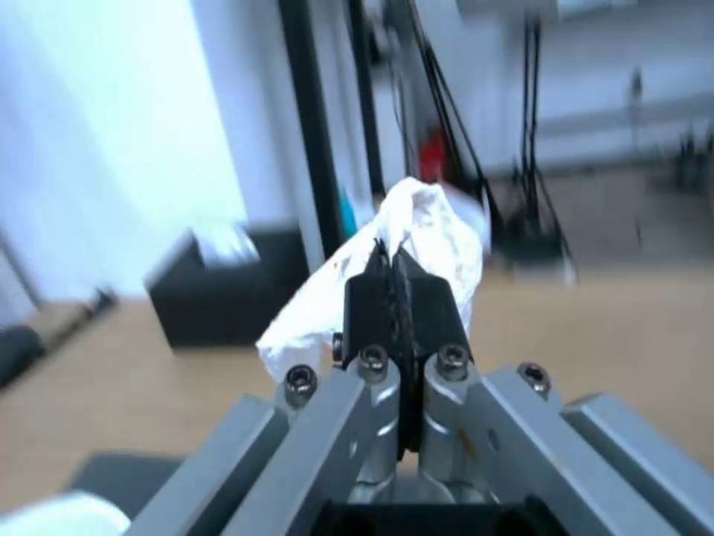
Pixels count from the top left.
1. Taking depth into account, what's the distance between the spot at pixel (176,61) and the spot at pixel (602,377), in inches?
The distance of the spot at pixel (176,61) from the spot at pixel (602,377) is about 23.6 in.
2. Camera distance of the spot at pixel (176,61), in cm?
The spot at pixel (176,61) appears at a camera distance of 49.0 cm.
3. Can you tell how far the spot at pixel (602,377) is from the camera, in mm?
Seen from the camera, the spot at pixel (602,377) lies at a depth of 380 mm.
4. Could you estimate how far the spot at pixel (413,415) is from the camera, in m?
The spot at pixel (413,415) sits 0.105 m from the camera.
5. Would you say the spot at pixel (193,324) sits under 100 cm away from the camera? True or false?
True.
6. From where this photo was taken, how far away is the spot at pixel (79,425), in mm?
The spot at pixel (79,425) appears at a camera distance of 481 mm.
